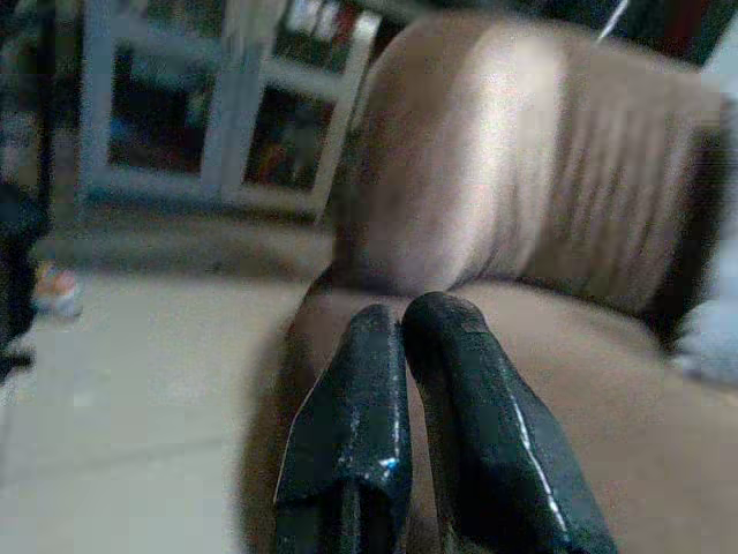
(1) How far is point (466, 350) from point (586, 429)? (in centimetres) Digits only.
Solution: 34.5
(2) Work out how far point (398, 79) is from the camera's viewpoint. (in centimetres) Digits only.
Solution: 46.3
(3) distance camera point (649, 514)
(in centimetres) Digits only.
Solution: 31.2
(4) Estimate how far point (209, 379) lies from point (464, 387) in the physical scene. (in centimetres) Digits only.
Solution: 84.9
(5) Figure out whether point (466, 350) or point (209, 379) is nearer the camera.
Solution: point (466, 350)
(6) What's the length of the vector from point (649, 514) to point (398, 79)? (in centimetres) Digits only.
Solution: 42.0
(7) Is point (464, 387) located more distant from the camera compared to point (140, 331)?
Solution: nope
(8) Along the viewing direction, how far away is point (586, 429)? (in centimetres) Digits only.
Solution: 36.3
